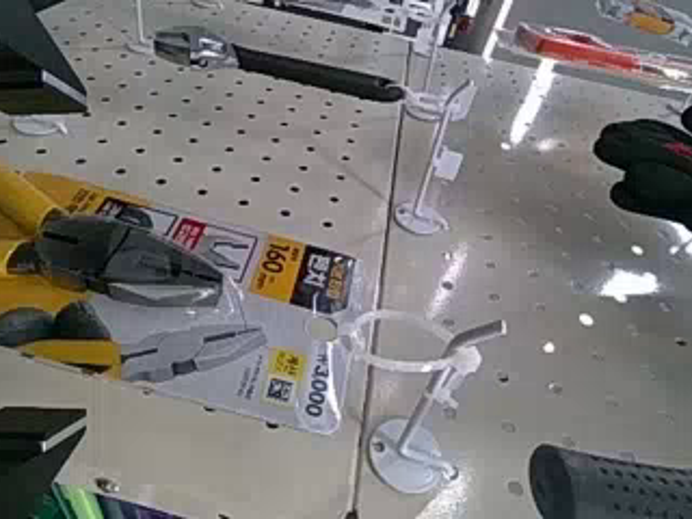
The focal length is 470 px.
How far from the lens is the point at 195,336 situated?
14.0cm

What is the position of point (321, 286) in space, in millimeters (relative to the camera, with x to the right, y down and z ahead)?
(-9, 9, 164)

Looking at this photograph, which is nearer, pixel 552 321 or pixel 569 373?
pixel 569 373

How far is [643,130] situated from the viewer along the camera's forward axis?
284 mm

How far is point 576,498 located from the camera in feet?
0.421

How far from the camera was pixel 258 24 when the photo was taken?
55.8 cm

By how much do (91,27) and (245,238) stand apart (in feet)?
1.444

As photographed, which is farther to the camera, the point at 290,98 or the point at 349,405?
the point at 290,98

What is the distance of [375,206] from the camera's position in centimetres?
33.7

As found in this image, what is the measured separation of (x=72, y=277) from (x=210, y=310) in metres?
0.043

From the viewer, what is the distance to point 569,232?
36.3 cm

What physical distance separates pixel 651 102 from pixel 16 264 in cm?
71.3

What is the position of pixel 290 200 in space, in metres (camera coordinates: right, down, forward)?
(-0.039, -0.041, 0.321)

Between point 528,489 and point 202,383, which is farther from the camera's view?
point 528,489

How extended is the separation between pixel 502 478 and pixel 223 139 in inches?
11.46

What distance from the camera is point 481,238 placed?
0.335 m

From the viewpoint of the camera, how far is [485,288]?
29.9 centimetres

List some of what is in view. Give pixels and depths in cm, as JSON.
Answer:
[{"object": "pliers", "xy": [122, 256], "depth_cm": 13.9}]
